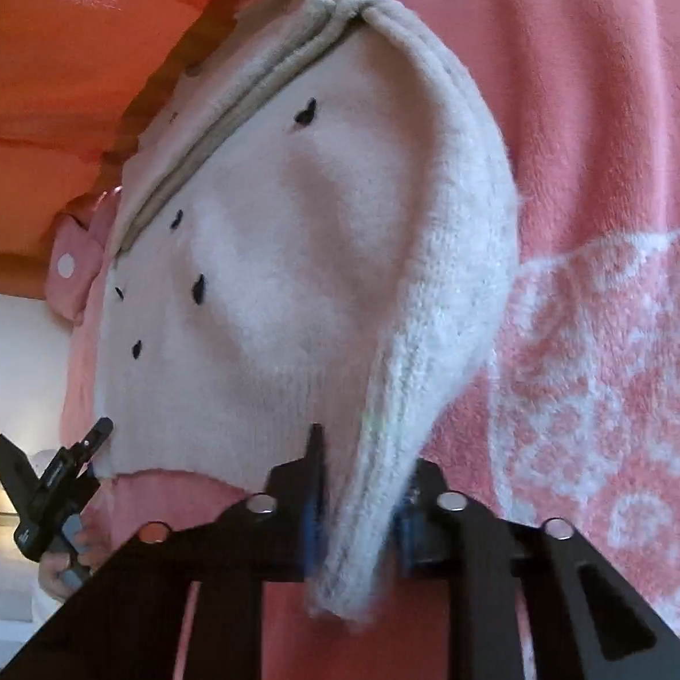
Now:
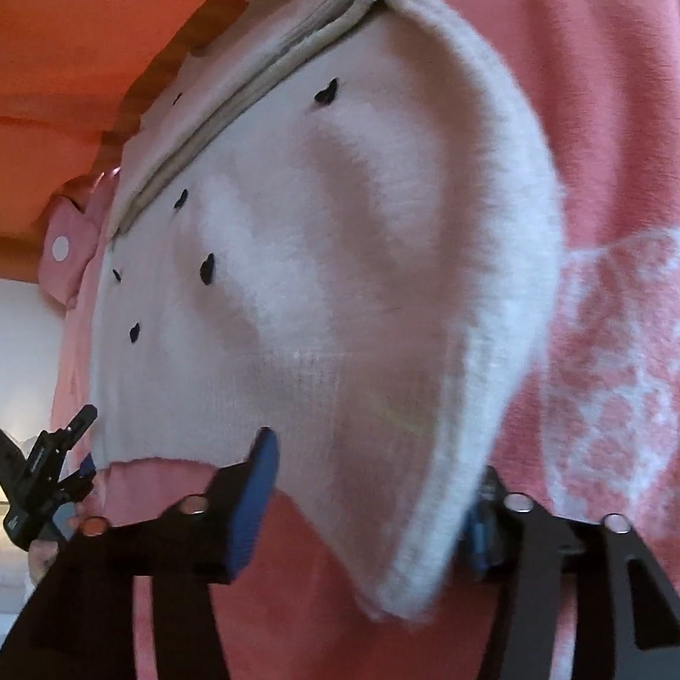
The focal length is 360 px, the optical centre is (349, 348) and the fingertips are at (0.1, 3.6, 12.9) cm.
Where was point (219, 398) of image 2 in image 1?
[211, 412]
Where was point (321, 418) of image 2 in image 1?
[302, 429]
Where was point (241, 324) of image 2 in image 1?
[226, 340]
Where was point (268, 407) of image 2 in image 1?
[253, 419]
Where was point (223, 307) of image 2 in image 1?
[212, 324]
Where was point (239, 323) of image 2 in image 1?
[225, 339]
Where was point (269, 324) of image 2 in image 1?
[251, 341]
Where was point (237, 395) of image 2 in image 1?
[226, 408]
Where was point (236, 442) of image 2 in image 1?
[229, 454]
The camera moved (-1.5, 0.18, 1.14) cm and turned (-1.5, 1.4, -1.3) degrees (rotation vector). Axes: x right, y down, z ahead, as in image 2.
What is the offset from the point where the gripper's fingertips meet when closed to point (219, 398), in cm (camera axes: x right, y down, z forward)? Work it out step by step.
Same point in image 1: (211, 412)
Lens distortion: too large to triangulate
Depth by eye ~ 18.4 cm
Right of the camera ~ -7.0 cm
Down from the camera ~ 2.7 cm
Offset = (right, down, depth) - fingertips = (-7.0, 2.7, 18.4) - (0.1, 3.6, 12.9) = (-7.1, -0.9, 5.5) cm
Between the fingers? no
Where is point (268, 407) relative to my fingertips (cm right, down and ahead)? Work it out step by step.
Same point in image 1: (253, 419)
Lens distortion: small
Without the rotation = (253, 419) rotated by (1.5, -1.4, 1.3) degrees = (243, 407)
Shift in x = 243 - 268 = -25 px
Pixels from centre = 243 - 349 = -106 px
Depth = (focal length * move right - pixels from centre * move ahead) / shift = (360 * (-1.5) - (-106) * 1.14) / (-25) = (-540 - (-120.84)) / (-25) = -419.16 / (-25) = 16.8 cm
Right of the camera = (x - centre x) * depth / focal length = (268 - 349) * 16.8 / 360 = -3.8 cm
Down from the camera = (y - centre y) * depth / focal length = (407 - 348) * 16.8 / 360 = 2.8 cm
Offset = (right, down, depth) - fingertips = (-3.8, 2.8, 16.8) - (0.1, 3.6, 12.9) = (-3.9, -0.8, 3.9) cm
Between the fingers? no
